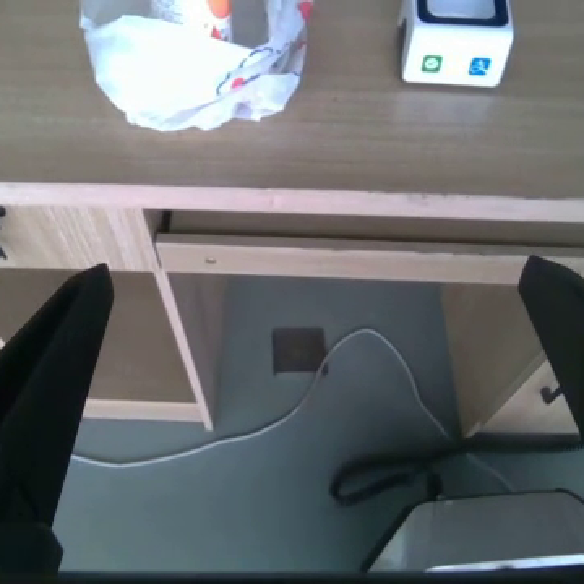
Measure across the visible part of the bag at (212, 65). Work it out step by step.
Real size ≈ 19.2 cm
Edge pixels: (93, 65), (302, 65)
Size in the image = 302 - 93 = 209 px
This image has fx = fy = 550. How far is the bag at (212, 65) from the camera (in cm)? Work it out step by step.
Distance = focal length · real size / size in the image = 550 · 19.2 / 209 = 50.5 cm
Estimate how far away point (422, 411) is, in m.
1.114
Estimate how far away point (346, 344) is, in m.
1.202
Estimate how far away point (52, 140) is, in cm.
50.4
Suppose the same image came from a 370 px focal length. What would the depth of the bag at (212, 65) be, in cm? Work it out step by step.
Distance = focal length · real size / size in the image = 370 · 19.2 / 209 = 34.0 cm
